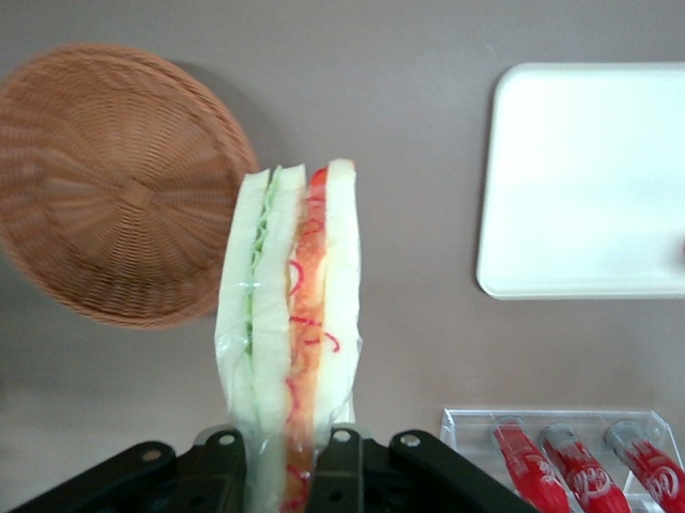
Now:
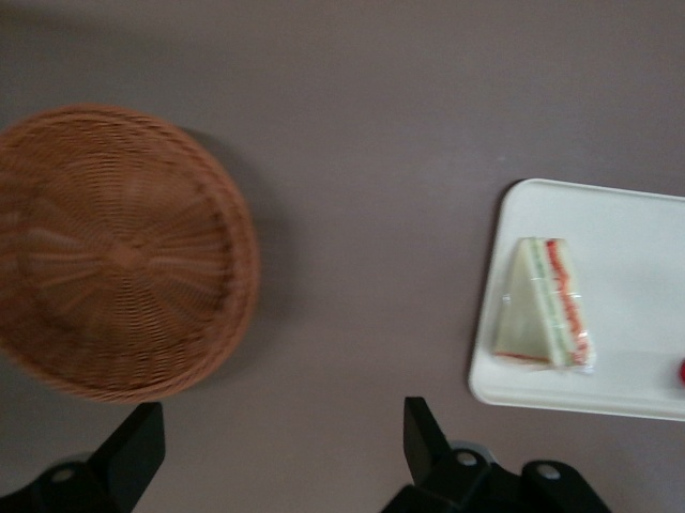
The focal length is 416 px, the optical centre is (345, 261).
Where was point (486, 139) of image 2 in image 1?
[472, 29]
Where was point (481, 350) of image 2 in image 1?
[485, 247]
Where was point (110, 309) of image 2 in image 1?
[133, 246]
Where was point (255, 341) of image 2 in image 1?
hidden
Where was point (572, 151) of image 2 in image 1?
[564, 29]
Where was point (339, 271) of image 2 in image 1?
hidden
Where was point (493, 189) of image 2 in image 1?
[485, 82]
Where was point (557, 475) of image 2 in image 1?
on the gripper
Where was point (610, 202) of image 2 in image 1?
[607, 80]
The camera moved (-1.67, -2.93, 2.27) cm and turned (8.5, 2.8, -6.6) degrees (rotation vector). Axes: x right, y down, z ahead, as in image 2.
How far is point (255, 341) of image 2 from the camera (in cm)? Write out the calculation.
Same point in image 1: hidden, so can't triangulate
Depth ~ 47.4 cm
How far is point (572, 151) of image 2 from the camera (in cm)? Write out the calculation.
Same point in image 1: (564, 29)
Lens distortion: small
Without the rotation = (564, 29) rotated by (-8.5, -2.8, 6.6) degrees = (546, 131)
Disparity in x = 546 - 572 = -26 px
Pixels from centre = 546 - 345 = 201 px
Depth = (focal length * move right - pixels from centre * move ahead) / disparity = (416 * (-1.67) - 201 * 2.27) / (-26) = (-694.72 - 456.27) / (-26) = -1150.99 / (-26) = 44.3 cm
